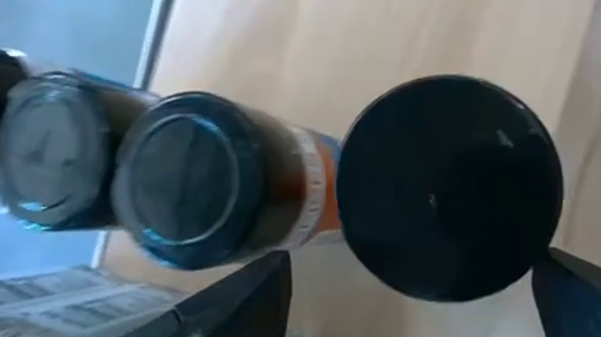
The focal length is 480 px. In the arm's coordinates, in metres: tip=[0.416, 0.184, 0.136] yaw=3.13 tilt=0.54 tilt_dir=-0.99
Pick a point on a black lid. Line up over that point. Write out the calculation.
Black lid: pixel (447, 166)
Going straight down, the gripper lands at: (408, 268)
Gap right in the picture ≈ 0.012 m
Gap up in the picture ≈ 0.021 m
Picture right, in the arm's axes = (cos(yaw), sin(yaw)) = (cos(3.13), sin(3.13)) = (-1.000, 0.012)
Picture up, in the arm's axes = (-sin(yaw), cos(yaw)) = (-0.012, -1.000)
Move = gap right · picture right + gap up · picture up = 0.012 · (-1.000, 0.012) + 0.021 · (-0.012, -1.000) = (-0.012, -0.021) m
Goal = tip + move = (0.416, 0.184) + (-0.012, -0.021) = (0.404, 0.163) m
Length of the move = √((-0.012)² + (-0.021)²) = 0.024 m
Already lined up (within 0.02 m)? 0.024 ≥ 0.02, so no
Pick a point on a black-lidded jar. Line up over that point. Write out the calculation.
Black-lidded jar: pixel (73, 113)
Going straight down, the gripper lands at: (408, 268)
Gap right in the picture ≈ -0.087 m
Gap up in the picture ≈ 0.040 m
Picture right, in the arm's axes = (cos(yaw), sin(yaw)) = (cos(3.13), sin(3.13)) = (-1.000, 0.012)
Picture up, in the arm's axes = (-sin(yaw), cos(yaw)) = (-0.012, -1.000)
Move = gap right · picture right + gap up · picture up = -0.087 · (-1.000, 0.012) + 0.040 · (-0.012, -1.000) = (0.087, -0.041) m
Goal = tip + move = (0.416, 0.184) + (0.087, -0.041) = (0.503, 0.143) m
Length of the move = √(0.087² + (-0.041)²) = 0.096 m
Already lined up (within 0.02 m)? 0.096 ≥ 0.02, so no
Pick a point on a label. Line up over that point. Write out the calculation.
Label: pixel (317, 228)
Going straight down, the gripper lands at: (408, 268)
Gap right in the picture ≈ -0.035 m
Gap up in the picture ≈ 0.010 m
Picture right, in the arm's axes = (cos(yaw), sin(yaw)) = (cos(3.13), sin(3.13)) = (-1.000, 0.012)
Picture up, in the arm's axes = (-sin(yaw), cos(yaw)) = (-0.012, -1.000)
Move = gap right · picture right + gap up · picture up = -0.035 · (-1.000, 0.012) + 0.010 · (-0.012, -1.000) = (0.035, -0.010) m
Goal = tip + move = (0.416, 0.184) + (0.035, -0.010) = (0.451, 0.174) m
Length of the move = √(0.035² + (-0.010)²) = 0.036 m
Already lined up (within 0.02 m)? 0.036 ≥ 0.02, so no
